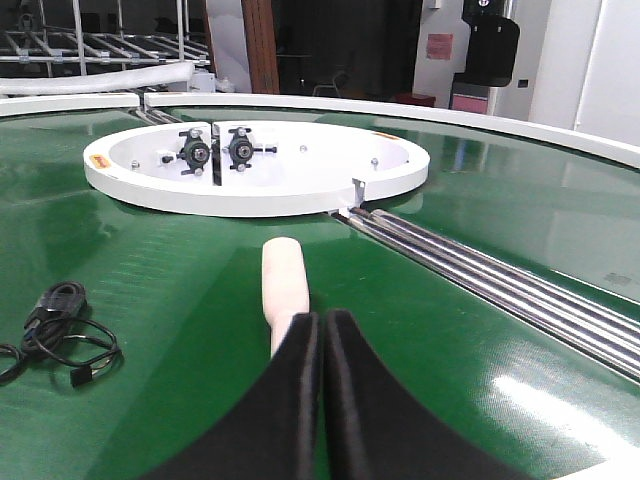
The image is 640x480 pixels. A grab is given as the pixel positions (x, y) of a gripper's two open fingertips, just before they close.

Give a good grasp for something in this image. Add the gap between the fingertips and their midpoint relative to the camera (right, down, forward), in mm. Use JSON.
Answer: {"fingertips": [[3, 354], [111, 319]], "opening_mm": 83, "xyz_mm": [-216, 92, 414]}

